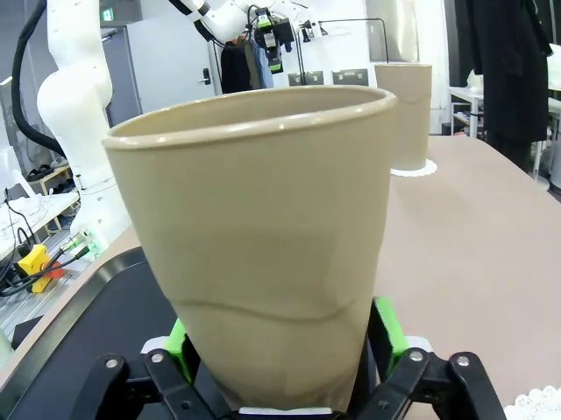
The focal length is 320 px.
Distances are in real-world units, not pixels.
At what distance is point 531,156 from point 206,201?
3.010 meters

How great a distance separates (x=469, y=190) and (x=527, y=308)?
21.9 centimetres

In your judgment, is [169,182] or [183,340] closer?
[169,182]

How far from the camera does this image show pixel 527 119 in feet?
4.376

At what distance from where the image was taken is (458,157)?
0.480 m

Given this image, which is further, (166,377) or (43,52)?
(43,52)

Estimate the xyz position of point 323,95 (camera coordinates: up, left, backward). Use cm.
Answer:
(4.5, -1.4, -11.0)

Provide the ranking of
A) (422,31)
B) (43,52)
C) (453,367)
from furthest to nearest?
1. (422,31)
2. (43,52)
3. (453,367)

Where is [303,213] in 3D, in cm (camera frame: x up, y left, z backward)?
(0.1, -0.4, -6.4)

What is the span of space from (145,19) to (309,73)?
89.83 inches

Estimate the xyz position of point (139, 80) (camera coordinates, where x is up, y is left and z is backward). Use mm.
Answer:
(1801, 1904, -3606)

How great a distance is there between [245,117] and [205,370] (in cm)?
15.6

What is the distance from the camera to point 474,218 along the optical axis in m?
0.306

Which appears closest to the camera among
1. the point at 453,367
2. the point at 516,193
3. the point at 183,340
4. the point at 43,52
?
the point at 453,367

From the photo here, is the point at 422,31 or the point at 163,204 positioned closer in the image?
the point at 163,204

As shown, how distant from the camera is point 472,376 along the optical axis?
7.8cm

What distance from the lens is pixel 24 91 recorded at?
6.812 feet

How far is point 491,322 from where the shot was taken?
0.603 feet

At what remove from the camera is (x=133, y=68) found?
354.1cm

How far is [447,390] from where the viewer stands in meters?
0.083

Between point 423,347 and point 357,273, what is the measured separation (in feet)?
0.151

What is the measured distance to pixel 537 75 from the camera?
119.3 centimetres

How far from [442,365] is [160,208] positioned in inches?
3.88
